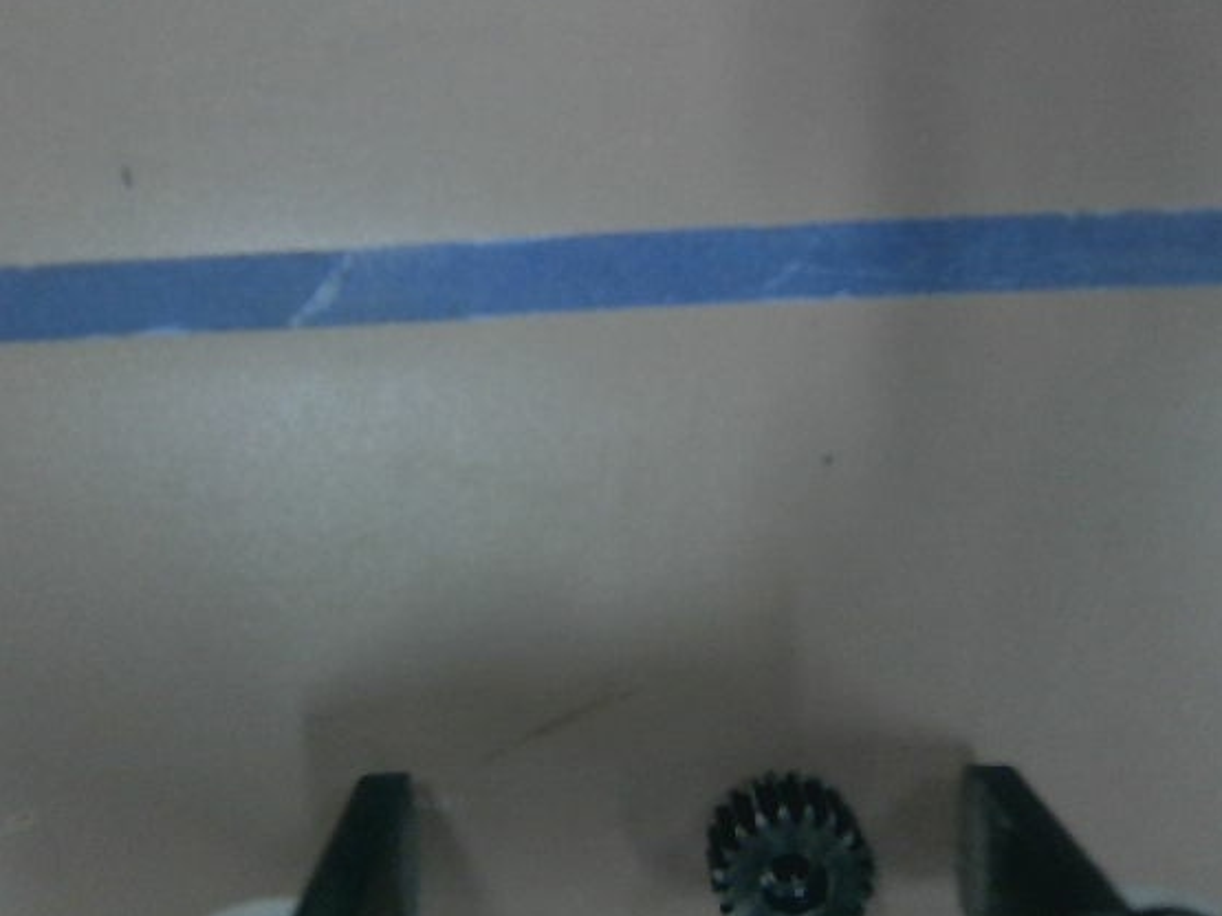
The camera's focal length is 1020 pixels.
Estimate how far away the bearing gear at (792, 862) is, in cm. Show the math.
Real size ≈ 2.3 cm
Opposite edges: (717, 900), (859, 829)
Apparent size = √((859 - 717)² + (900 - 829)²) = 159 px
Distance from the camera = focal length · real size / apparent size = 1020 · 2.3 / 159 = 14.8 cm
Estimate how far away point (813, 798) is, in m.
0.147
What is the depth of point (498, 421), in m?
0.145
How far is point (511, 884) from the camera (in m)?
0.151
